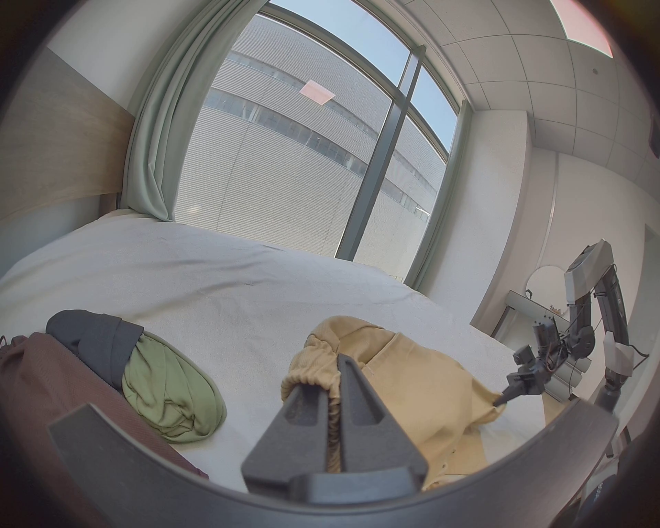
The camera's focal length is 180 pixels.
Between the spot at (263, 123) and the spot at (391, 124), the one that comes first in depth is the spot at (263, 123).
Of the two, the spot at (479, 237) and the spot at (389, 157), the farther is the spot at (479, 237).
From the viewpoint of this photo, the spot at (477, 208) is 5.1 ft away.
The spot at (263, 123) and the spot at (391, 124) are 3.6 ft apart.
